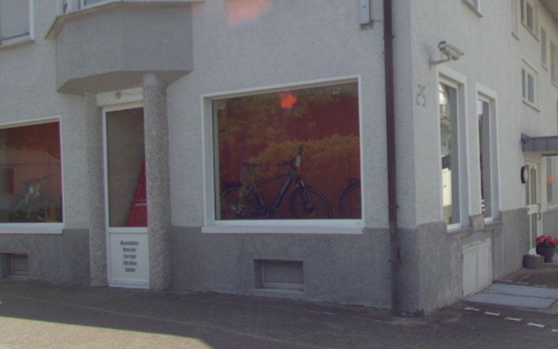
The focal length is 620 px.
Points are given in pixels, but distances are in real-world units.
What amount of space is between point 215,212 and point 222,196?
0.37 m

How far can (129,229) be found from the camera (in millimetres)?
10180

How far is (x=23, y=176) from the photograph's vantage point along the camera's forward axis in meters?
13.0

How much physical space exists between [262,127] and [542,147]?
604cm

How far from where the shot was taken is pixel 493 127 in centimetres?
1071

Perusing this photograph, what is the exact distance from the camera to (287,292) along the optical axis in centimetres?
836

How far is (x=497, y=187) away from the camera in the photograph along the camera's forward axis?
35.0ft

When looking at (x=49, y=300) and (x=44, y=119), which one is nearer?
(x=49, y=300)

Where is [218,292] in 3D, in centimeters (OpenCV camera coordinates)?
(-86, 164, 887)

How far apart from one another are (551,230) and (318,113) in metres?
8.42

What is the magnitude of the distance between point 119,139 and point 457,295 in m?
5.88

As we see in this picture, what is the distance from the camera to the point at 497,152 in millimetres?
10668

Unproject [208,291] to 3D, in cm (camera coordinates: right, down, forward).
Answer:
(-101, 164, 898)

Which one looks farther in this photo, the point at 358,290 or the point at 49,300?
the point at 49,300

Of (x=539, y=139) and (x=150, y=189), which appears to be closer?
(x=150, y=189)

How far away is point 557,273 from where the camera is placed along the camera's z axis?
1218cm

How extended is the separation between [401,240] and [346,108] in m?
3.13

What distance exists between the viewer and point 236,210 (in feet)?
31.1

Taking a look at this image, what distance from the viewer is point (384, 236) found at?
7.43m

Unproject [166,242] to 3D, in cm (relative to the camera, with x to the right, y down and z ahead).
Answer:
(-164, 98, 925)

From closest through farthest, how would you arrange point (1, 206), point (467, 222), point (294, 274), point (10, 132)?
point (294, 274) < point (467, 222) < point (10, 132) < point (1, 206)

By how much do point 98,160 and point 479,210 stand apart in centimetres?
601

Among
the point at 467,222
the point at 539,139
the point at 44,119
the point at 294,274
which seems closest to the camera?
the point at 294,274
